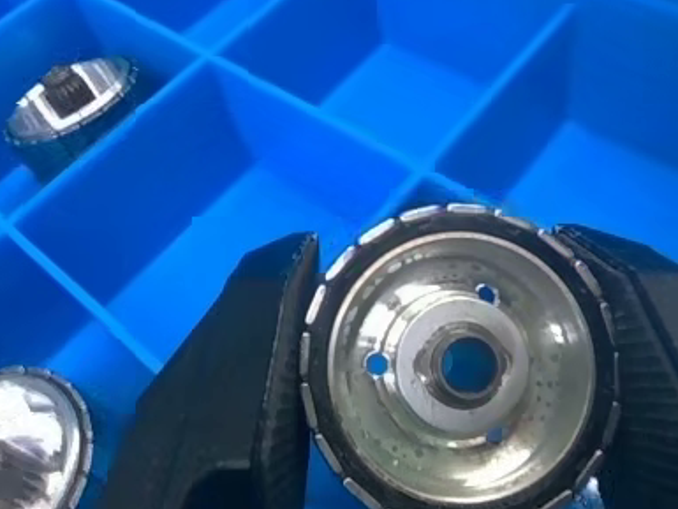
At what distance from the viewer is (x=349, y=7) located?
16.4 cm

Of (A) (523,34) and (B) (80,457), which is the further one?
(A) (523,34)

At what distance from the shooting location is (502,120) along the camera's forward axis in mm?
128

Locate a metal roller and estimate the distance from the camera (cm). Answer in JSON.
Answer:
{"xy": [460, 376], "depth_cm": 8.4}

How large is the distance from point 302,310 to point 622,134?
0.290ft

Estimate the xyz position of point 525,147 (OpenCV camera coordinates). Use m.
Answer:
(0.039, -0.022, 0.142)

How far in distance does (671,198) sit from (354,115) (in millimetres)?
74

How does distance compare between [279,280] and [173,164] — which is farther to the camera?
[173,164]

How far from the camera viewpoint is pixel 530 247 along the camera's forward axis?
0.274ft

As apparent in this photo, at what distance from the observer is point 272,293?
0.280 feet

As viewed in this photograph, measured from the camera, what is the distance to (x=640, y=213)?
0.443 ft

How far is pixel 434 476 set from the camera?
83 mm

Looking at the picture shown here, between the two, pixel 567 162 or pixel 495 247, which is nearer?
pixel 495 247

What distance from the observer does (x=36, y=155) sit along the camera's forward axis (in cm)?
15.5

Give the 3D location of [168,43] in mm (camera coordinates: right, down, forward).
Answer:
(-37, -46, 149)

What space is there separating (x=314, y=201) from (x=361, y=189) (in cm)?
2.2

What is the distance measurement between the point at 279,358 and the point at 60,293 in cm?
8.0

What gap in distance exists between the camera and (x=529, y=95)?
13.1cm
